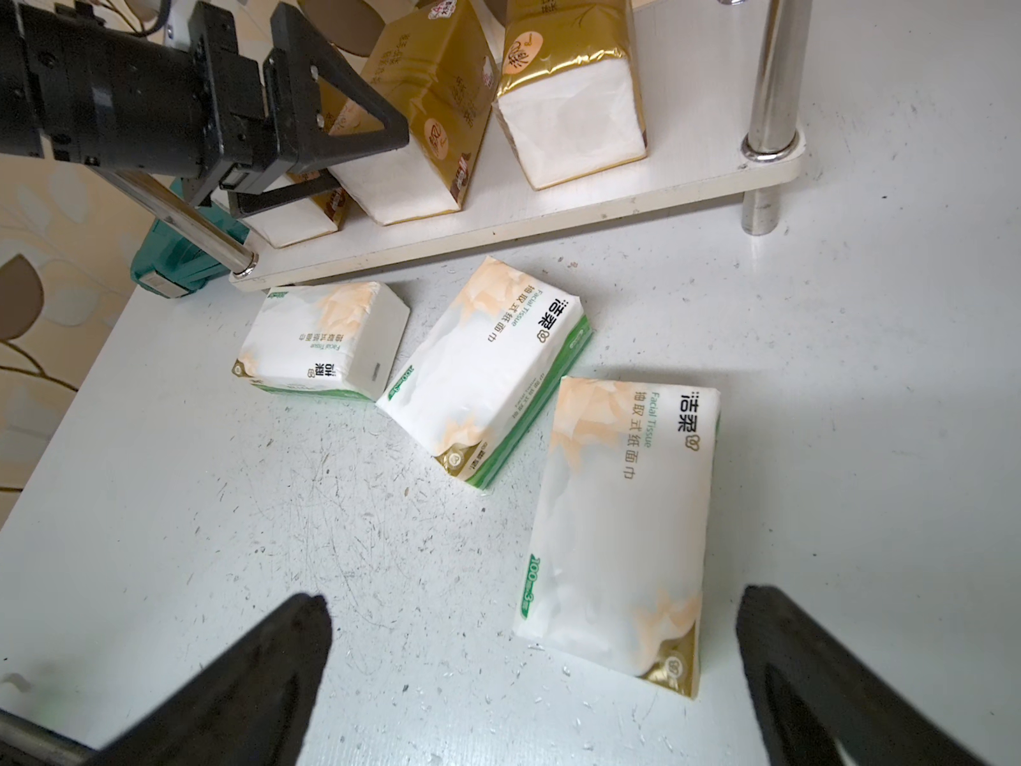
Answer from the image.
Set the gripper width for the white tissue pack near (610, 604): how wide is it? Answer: approximately 8.5 centimetres
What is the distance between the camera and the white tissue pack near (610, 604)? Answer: approximately 20.3 centimetres
